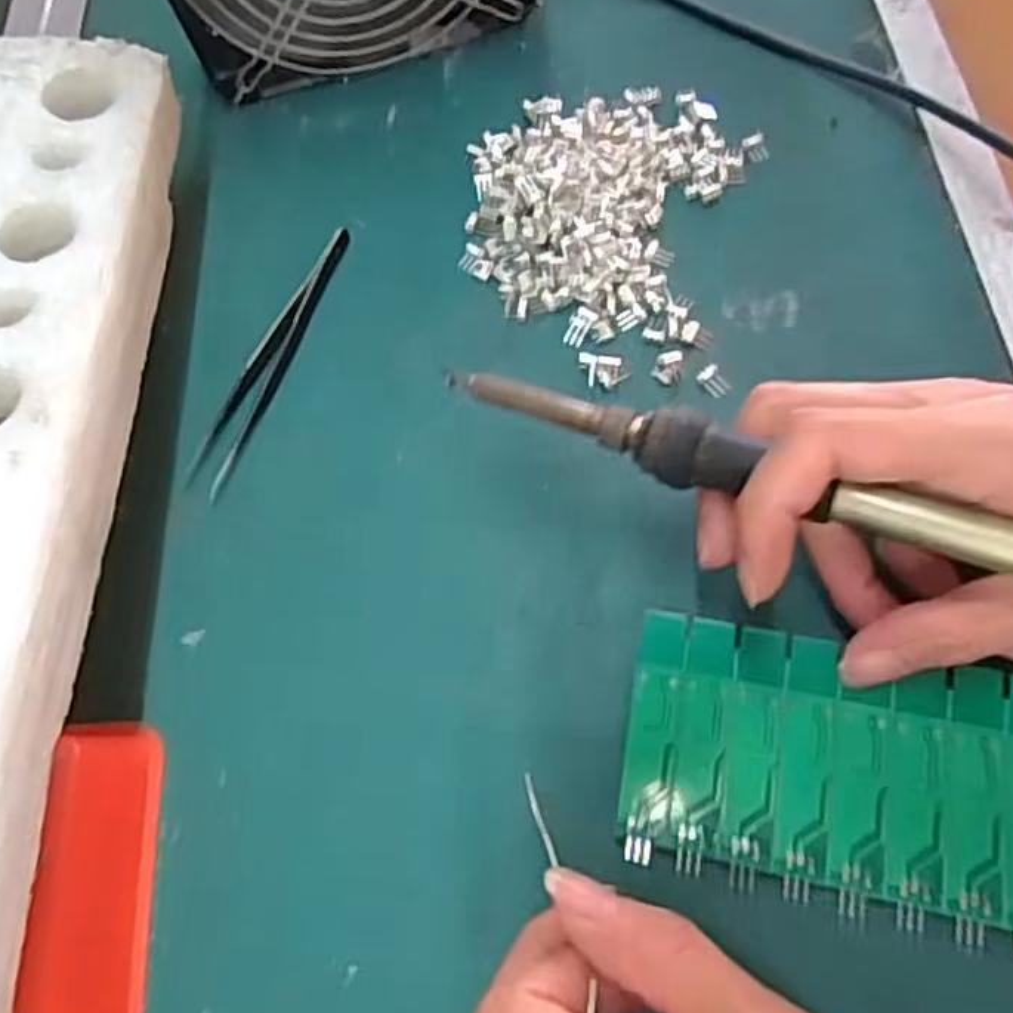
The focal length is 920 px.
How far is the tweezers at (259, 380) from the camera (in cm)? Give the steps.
Edges: (335, 231), (193, 484)
Actual size parallel to the image plane ≈ 11.0 cm
Size in the image = sqrt((335 - 193)^2 + (484 - 231)^2) = 290 px
Depth = focal length * actual size / size in the image = 920 * 11.0 / 290 = 34.9 cm
